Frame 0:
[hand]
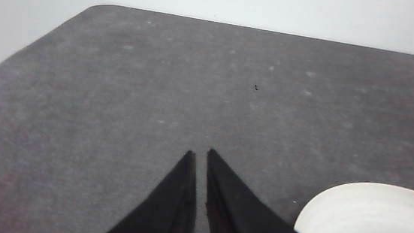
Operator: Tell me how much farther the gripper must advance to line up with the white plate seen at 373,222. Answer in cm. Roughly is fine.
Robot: 13cm or so.
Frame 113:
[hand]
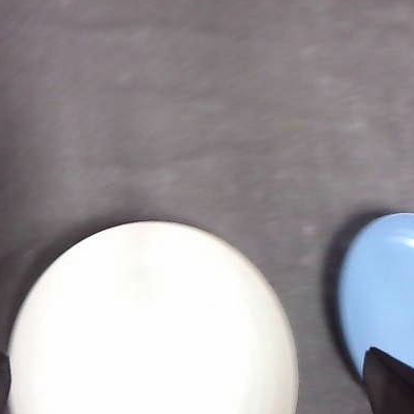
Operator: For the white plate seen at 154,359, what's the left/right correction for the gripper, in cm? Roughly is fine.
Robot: Just about 3cm to the left.
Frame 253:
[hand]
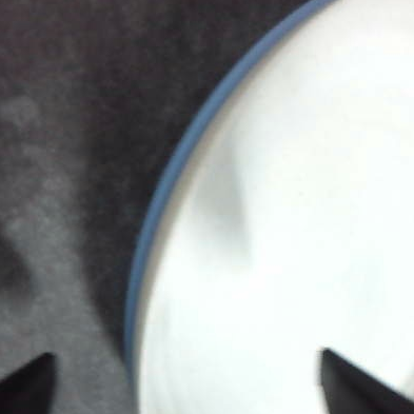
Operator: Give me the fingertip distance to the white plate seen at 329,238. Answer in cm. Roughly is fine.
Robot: The fingertips are 8cm from the white plate seen at 329,238.
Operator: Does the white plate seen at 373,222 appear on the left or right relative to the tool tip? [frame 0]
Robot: Going by the photo, right.
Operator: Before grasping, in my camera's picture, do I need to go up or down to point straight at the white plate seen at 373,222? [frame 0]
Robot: Head down to aim at the white plate seen at 373,222.
